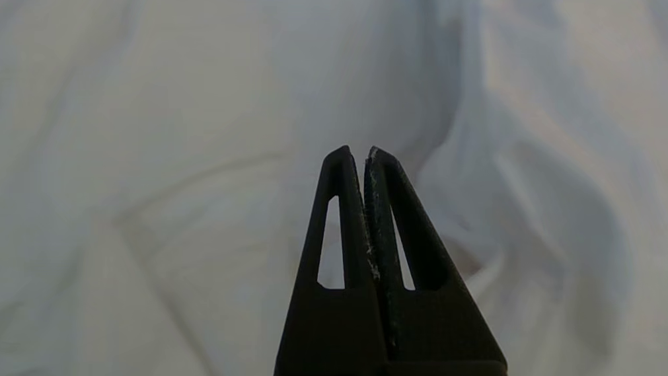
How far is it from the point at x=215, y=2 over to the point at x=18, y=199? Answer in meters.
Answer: 0.189
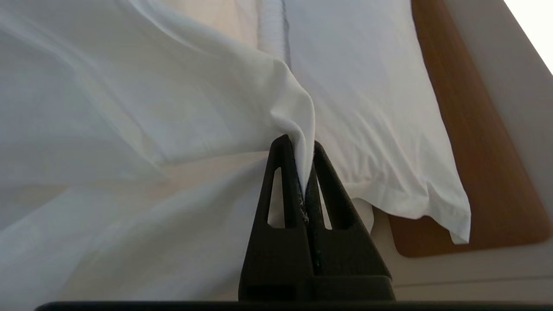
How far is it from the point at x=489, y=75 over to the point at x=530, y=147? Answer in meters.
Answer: 0.194
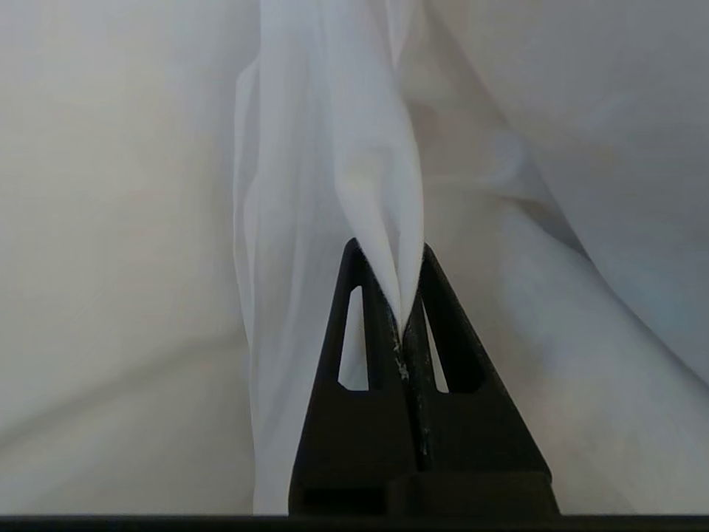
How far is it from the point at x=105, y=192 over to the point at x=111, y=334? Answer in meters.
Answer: 0.046
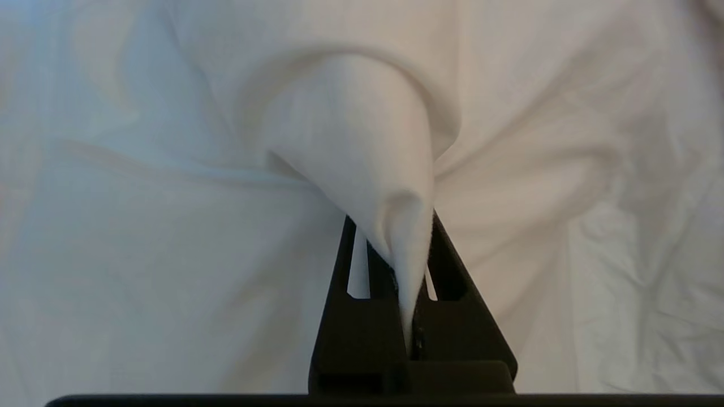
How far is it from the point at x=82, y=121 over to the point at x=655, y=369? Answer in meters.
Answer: 0.498
